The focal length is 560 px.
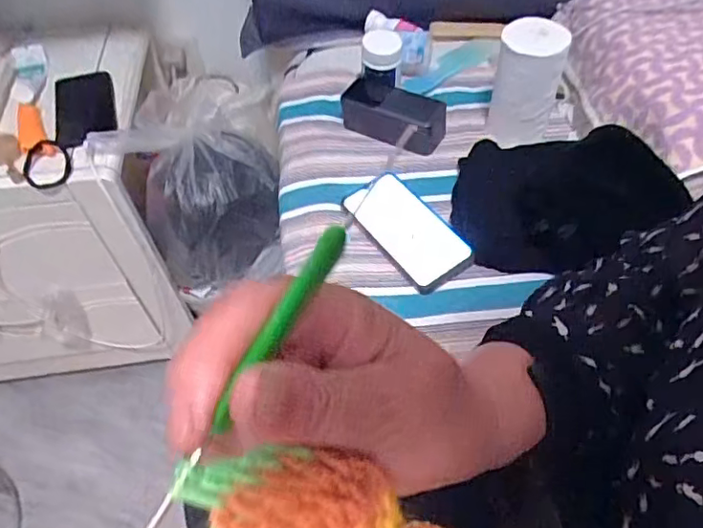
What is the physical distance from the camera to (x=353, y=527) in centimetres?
15.8

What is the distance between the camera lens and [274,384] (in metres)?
0.146

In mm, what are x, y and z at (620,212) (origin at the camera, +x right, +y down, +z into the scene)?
(274, -52, 551)

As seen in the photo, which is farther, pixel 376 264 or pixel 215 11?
pixel 215 11

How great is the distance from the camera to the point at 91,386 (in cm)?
120.7

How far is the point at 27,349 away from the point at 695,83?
1178mm

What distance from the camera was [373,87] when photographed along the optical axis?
0.792m

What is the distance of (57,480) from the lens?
3.545 ft

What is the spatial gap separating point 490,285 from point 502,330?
0.315 m

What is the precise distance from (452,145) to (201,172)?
382mm

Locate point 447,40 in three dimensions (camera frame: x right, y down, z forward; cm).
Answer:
(15.9, -36.4, 92.8)

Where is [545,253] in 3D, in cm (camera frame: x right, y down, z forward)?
(20.7, -1.0, 58.1)

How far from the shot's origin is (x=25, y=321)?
1063 mm

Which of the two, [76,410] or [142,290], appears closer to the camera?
[142,290]

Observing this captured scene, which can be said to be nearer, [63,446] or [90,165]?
[90,165]

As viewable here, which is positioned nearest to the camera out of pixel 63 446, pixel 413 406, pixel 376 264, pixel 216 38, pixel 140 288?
pixel 413 406

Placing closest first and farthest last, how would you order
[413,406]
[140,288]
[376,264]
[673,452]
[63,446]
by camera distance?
[413,406] → [673,452] → [376,264] → [140,288] → [63,446]

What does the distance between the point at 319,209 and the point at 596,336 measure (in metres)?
0.448

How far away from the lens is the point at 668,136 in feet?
1.928

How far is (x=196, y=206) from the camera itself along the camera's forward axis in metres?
0.887

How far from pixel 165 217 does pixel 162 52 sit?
1.428 feet

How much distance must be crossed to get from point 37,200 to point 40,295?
0.233m

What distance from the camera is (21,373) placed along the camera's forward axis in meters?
1.199
